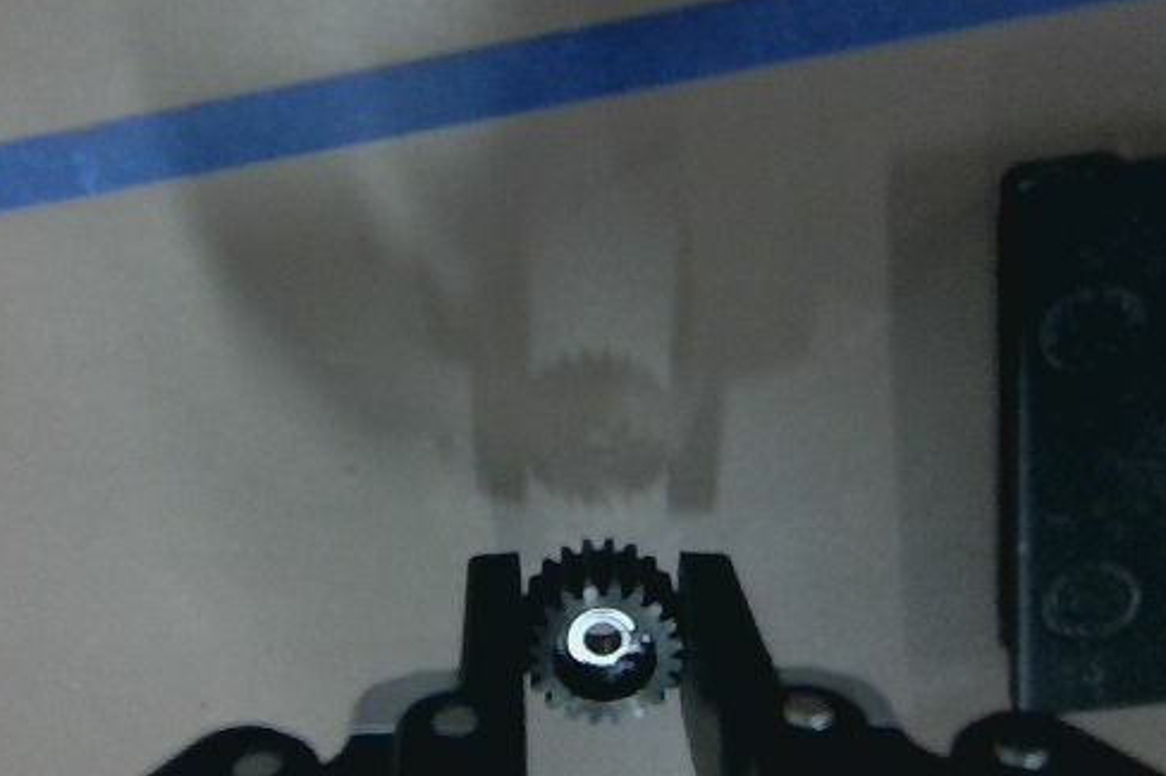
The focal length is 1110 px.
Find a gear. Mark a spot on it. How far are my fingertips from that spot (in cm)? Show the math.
Where the fingertips would meet: pixel (598, 623), depth ≈ 16.0 cm
Gear: pixel (605, 641), depth ≈ 15.0 cm
Ahead = object depth - fingertip depth = 15.0 - 16.0 = -1.0 cm
Right of the fingertips ≈ 0.0 cm
Down from the fingertips ≈ -0.1 cm
Straight-line distance = sqrt(ahead^2 + right^2 + down^2) = sqrt((-1.0)^2 + 0.0^2 + (-0.1)^2) = 1.0 cm
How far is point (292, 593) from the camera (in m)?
0.18
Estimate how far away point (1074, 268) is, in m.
0.14
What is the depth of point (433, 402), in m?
0.17
